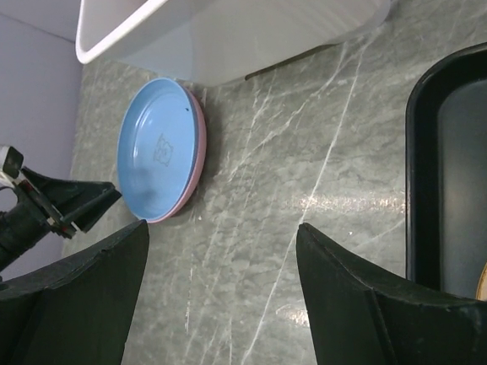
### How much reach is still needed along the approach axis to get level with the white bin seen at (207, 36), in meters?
0.192 metres

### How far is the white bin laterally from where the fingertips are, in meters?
left: 0.017 metres

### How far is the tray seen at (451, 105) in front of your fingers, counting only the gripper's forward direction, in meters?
0.117 metres

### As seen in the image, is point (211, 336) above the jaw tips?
no

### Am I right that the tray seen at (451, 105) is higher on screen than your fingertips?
yes

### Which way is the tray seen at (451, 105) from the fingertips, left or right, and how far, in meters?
right: 0.162 metres

